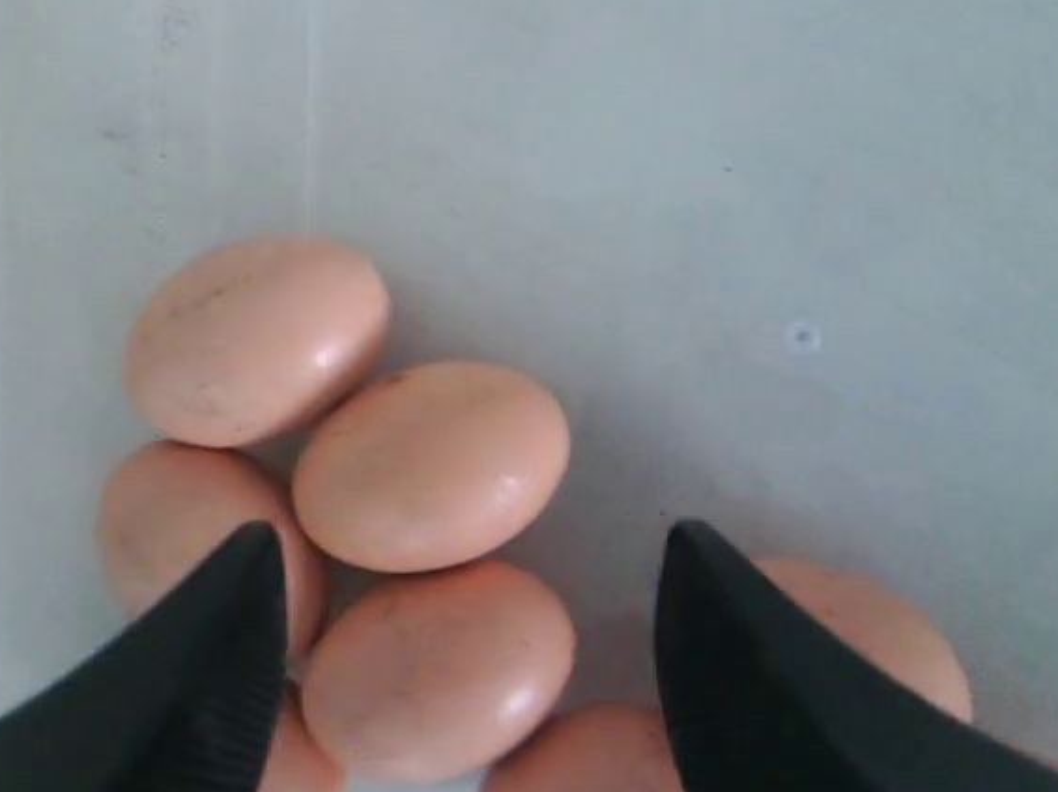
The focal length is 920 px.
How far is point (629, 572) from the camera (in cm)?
21.3
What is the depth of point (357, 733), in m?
0.163
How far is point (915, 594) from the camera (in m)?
0.202
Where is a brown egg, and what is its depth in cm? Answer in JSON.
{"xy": [445, 665], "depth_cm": 16.4}
